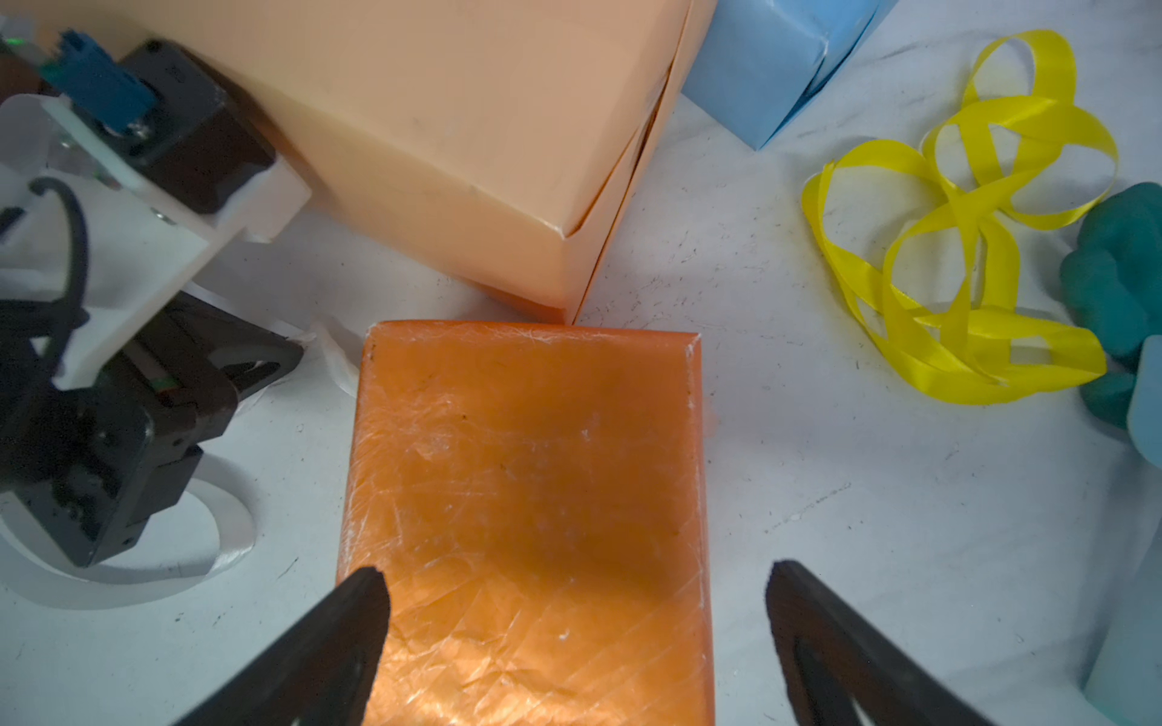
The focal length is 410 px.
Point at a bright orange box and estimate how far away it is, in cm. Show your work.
Pixel: (534, 451)
Opposite edges: (344, 523), (705, 523)
Span in the image = 705 - 344 = 361 px
Physical span ≈ 12.7 cm
Depth = focal length · physical span / span in the image = 410 · 12.7 / 361 = 14.4 cm
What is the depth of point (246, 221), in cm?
13.6
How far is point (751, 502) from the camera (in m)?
0.222
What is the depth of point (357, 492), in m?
0.144
